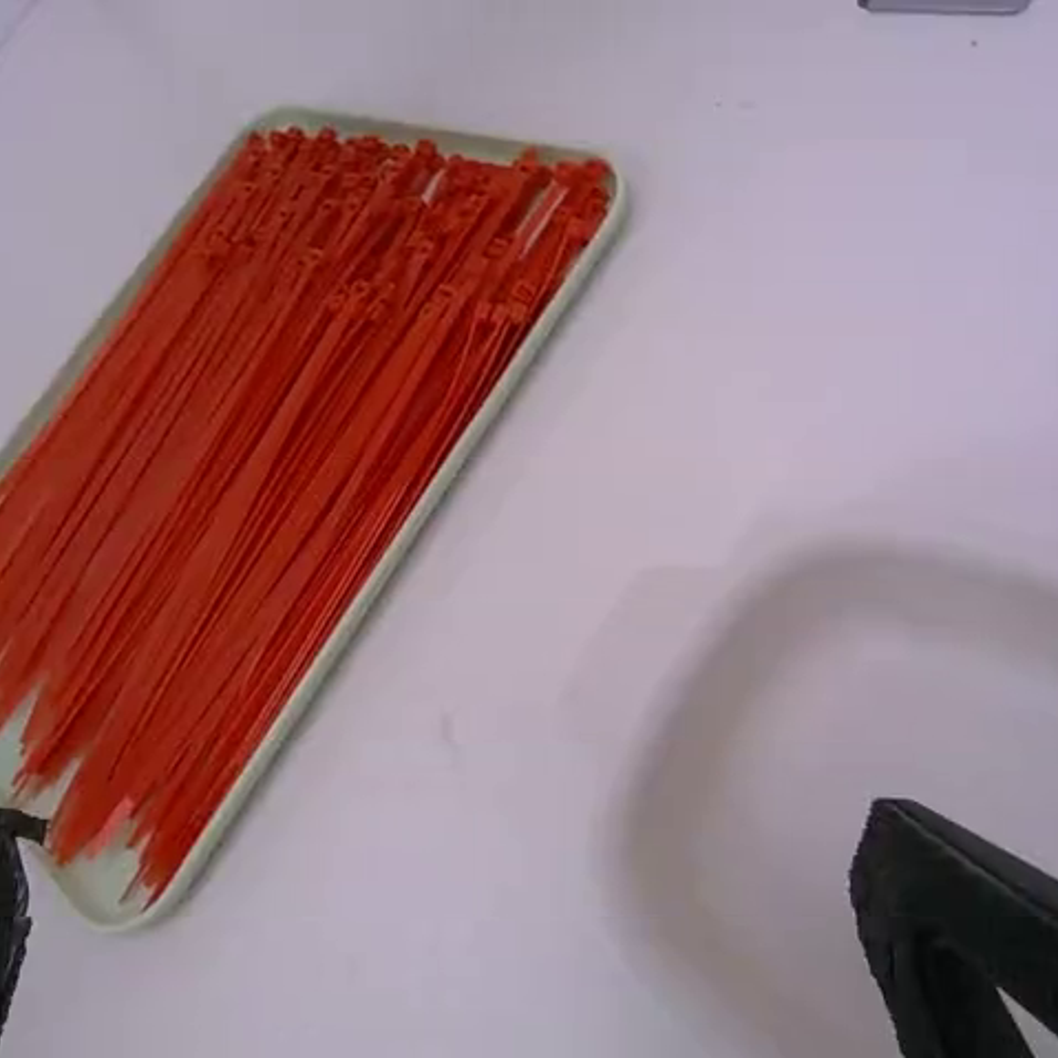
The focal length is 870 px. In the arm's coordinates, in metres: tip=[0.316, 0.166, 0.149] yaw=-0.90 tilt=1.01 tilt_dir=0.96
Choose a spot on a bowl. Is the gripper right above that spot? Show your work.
Bowl: pixel (880, 705)
Going straight down, the gripper lands at: (714, 945)
Offset right in the picture: about 0.055 m
Offset up in the picture: about 0.061 m
Picture right, in the arm's axes = (cos(yaw), sin(yaw)) = (cos(-0.90), sin(-0.90)) = (0.622, -0.783)
Picture up, in the arm's axes = (-sin(yaw), cos(yaw)) = (0.783, 0.622)
Move = offset right * picture right + offset up * picture up = 0.055 * (0.622, -0.783) + 0.061 * (0.783, 0.622) = (0.082, -0.005) m
Goal = tip + move = (0.316, 0.166) + (0.082, -0.005) = (0.398, 0.161) m
Length of the move = sqrt(0.082^2 + (-0.005)^2) = 0.082 m
Lined up (within 0.02 m)? 0.082 >= 0.02, so no
